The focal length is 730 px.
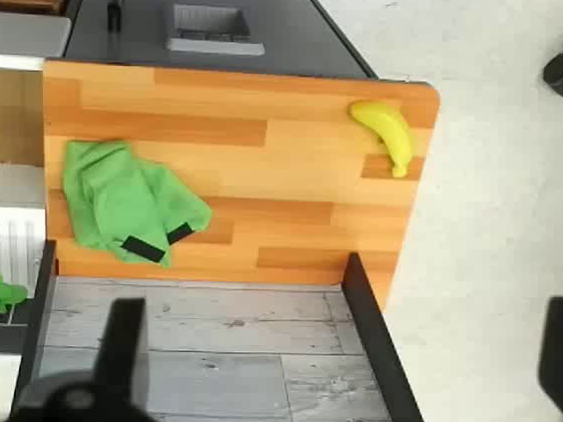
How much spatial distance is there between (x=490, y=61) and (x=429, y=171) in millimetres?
222

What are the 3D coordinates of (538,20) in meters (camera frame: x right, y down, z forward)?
(0.436, -0.325, 1.306)

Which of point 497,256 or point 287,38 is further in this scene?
point 497,256

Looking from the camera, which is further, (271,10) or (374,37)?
(374,37)

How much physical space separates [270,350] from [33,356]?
0.22 m

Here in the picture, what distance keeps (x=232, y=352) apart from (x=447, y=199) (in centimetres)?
84.8

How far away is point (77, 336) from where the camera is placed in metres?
0.70

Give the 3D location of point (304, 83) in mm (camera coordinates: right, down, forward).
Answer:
(21, -122, 712)

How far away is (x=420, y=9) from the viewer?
1.27m

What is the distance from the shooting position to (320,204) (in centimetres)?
77.4

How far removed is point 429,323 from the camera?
1.59 meters

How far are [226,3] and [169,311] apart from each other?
0.46m

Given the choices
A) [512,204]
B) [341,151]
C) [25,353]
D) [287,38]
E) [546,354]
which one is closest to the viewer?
[546,354]

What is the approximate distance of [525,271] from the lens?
155.3 cm

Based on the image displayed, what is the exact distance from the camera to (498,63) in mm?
1330

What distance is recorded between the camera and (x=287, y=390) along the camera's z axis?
660mm

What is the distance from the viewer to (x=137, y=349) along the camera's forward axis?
0.421ft

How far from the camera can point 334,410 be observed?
64.3 cm

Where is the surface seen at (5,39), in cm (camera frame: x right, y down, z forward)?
(-27.9, -17.4, 73.0)

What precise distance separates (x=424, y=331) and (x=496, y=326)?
158 mm

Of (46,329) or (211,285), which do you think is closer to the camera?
(46,329)

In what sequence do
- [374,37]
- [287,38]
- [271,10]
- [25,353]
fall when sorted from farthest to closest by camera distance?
[374,37] → [271,10] → [287,38] → [25,353]

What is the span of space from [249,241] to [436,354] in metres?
0.97
